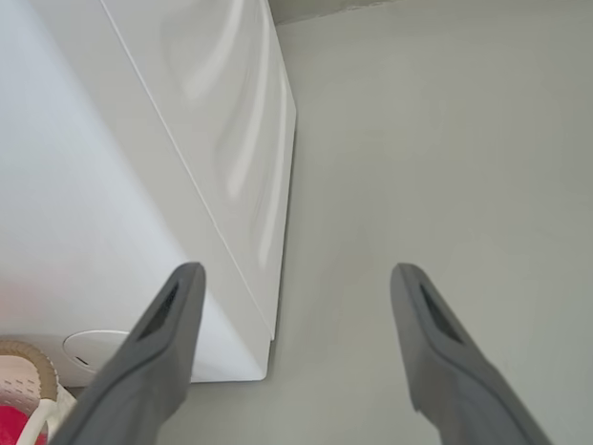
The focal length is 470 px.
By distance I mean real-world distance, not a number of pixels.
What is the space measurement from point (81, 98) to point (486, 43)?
29.88 inches

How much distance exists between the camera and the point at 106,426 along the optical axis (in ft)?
0.220

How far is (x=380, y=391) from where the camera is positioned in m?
0.438

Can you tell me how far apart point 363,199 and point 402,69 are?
30.9 centimetres

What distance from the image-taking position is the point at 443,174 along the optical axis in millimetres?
612

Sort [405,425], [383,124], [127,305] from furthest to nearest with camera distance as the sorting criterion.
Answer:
[383,124] → [405,425] → [127,305]

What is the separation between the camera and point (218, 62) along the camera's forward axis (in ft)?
1.314

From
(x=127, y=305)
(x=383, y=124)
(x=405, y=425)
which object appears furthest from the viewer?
(x=383, y=124)

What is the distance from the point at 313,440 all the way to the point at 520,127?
48.6 centimetres

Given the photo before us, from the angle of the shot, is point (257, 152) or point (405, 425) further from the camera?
point (257, 152)

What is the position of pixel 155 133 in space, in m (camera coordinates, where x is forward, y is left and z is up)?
(0.274, 0.083, 0.052)

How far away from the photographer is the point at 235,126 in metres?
0.425

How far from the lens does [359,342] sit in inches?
18.72

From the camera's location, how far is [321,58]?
2.916ft

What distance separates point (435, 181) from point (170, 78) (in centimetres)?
40.3

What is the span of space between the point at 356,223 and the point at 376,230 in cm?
2.8

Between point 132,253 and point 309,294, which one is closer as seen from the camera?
point 132,253

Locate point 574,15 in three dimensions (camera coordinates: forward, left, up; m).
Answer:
(0.798, -0.463, 0.345)

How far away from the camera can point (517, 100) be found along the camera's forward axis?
2.236 feet

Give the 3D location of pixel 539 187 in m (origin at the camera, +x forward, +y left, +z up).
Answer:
(0.564, -0.286, 0.041)

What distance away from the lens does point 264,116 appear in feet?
1.785

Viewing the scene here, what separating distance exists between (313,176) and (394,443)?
371 millimetres

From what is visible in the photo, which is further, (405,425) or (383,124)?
(383,124)
